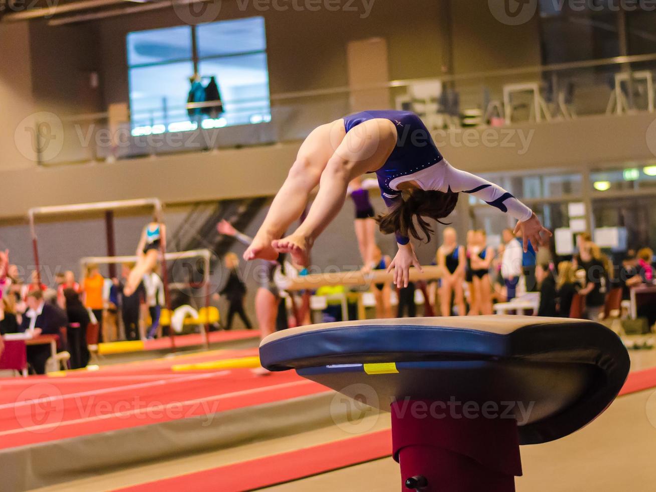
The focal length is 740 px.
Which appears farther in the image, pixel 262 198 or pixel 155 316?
pixel 262 198

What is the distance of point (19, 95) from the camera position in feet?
47.1

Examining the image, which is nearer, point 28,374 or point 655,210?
point 28,374

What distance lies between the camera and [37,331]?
7.37 meters

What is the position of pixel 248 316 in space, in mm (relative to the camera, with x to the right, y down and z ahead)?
(-1482, 1318, 13888)

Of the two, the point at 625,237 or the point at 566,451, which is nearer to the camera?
the point at 566,451

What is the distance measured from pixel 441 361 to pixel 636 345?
586 centimetres

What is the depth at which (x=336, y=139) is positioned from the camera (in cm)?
257

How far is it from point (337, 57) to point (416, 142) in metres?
12.1

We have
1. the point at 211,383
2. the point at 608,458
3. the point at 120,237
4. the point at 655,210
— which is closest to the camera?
the point at 608,458

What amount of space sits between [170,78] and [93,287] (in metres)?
7.01

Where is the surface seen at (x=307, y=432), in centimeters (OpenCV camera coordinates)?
(-12, 106, 422)

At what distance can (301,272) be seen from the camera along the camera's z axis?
8267 millimetres

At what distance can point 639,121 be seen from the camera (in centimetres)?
1125

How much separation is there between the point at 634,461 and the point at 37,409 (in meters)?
3.04

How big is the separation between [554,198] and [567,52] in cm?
343

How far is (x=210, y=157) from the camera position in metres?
12.8

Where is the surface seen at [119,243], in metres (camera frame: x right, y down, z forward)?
(-4.03, -0.04, 14.34)

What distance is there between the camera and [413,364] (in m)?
1.85

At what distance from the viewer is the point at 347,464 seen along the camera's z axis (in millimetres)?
3371

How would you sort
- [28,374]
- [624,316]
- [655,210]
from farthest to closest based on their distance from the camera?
[655,210]
[624,316]
[28,374]

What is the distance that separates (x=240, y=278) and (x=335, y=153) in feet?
35.6

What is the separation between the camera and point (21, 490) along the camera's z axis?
3.08m
